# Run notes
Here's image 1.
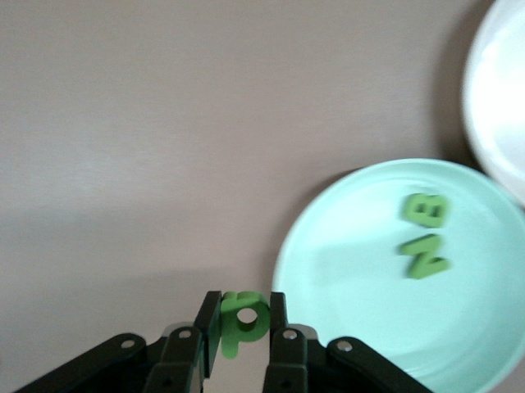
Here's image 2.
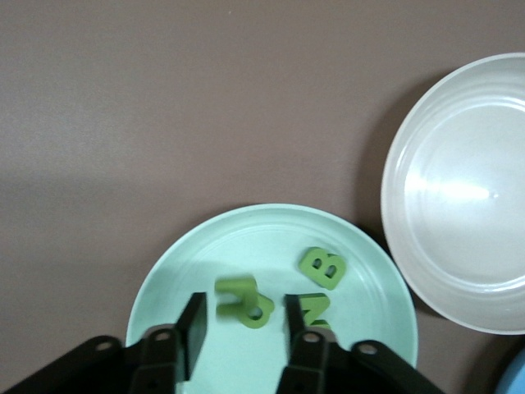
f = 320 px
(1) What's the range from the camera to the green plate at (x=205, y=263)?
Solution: 0.226 m
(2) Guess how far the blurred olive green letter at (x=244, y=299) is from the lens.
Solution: 0.228 m
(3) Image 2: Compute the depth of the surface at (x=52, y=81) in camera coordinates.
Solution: 0.223 m
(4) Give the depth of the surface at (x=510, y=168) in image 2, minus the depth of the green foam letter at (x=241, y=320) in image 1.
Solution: 0.076 m
